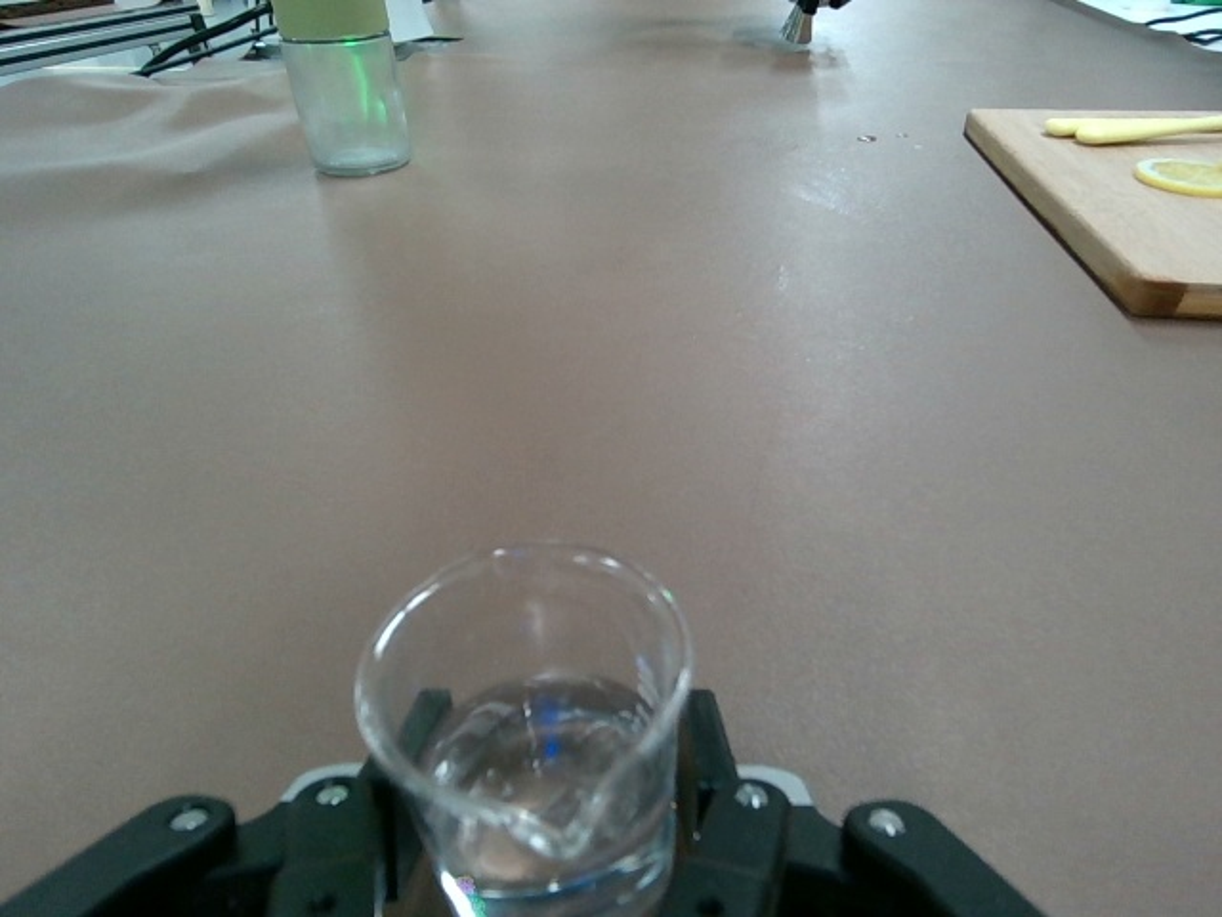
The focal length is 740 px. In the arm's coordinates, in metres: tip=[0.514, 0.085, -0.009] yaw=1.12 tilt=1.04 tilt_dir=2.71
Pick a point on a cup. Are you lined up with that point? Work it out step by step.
Cup: at (524, 682)
Spot straight below the gripper: (567, 730)
Error right in the picture ≈ -0.011 m
Error up in the picture ≈ 0.010 m
Picture right, in the arm's axes = (cos(yaw), sin(yaw)) = (cos(1.12), sin(1.12)) = (0.436, 0.900)
Picture up, in the arm's axes = (-sin(yaw), cos(yaw)) = (-0.900, 0.436)
Move = error right × picture right + error up × picture up = -0.011 × (0.436, 0.900) + 0.010 × (-0.900, 0.436) = (-0.014, -0.006) m
Goal = tip + move = (0.514, 0.085) + (-0.014, -0.006) = (0.500, 0.079) m
Length of the move = √((-0.014)² + (-0.006)²) = 0.015 m
Lined up (within 0.02 m)? 0.015 < 0.02, so yes
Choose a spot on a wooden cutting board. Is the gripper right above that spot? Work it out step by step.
Wooden cutting board: at (1148, 243)
Spot straight below the gripper: (567, 730)
Error right in the picture ≈ 0.264 m
Error up in the picture ≈ 0.237 m
Picture right, in the arm's axes = (cos(yaw), sin(yaw)) = (cos(1.12), sin(1.12)) = (0.436, 0.900)
Picture up, in the arm's axes = (-sin(yaw), cos(yaw)) = (-0.900, 0.436)
Move = error right × picture right + error up × picture up = 0.264 × (0.436, 0.900) + 0.237 × (-0.900, 0.436) = (-0.098, 0.341) m
Goal = tip + move = (0.514, 0.085) + (-0.098, 0.341) = (0.416, 0.426) m
Length of the move = √((-0.098)² + 0.341²) = 0.355 m
Lined up (within 0.02 m)? 0.355 ≥ 0.02, so no
